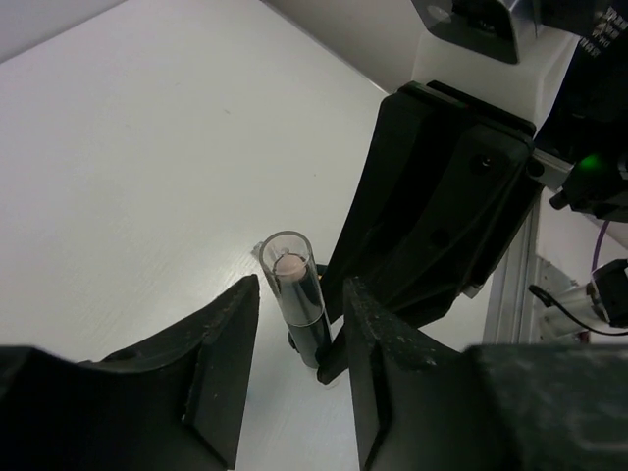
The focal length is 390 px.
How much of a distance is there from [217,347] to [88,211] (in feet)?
1.257

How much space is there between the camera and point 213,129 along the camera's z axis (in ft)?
1.686

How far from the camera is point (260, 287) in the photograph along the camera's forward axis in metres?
0.441

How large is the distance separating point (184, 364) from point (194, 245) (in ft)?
1.252

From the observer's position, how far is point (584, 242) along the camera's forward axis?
769 millimetres

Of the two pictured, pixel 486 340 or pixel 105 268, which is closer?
pixel 105 268

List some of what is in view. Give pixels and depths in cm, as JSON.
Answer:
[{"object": "black stick", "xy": [302, 329], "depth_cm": 15.5}, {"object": "white table", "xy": [129, 147], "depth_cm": 45.0}]

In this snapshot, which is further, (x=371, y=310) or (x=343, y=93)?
(x=343, y=93)

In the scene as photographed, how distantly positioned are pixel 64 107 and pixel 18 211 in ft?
0.459

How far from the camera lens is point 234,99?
55.3 cm

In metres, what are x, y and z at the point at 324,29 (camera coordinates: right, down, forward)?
(0.013, -0.415, 0.770)

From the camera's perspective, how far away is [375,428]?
0.069 metres

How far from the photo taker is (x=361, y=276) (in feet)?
0.598

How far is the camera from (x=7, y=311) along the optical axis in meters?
0.334

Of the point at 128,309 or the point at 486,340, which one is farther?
the point at 486,340

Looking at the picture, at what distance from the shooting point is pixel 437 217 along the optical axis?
0.505ft

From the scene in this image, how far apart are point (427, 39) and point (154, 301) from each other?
34.5 cm

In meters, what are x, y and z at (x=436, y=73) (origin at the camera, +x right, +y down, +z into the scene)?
(0.049, -0.068, 0.160)
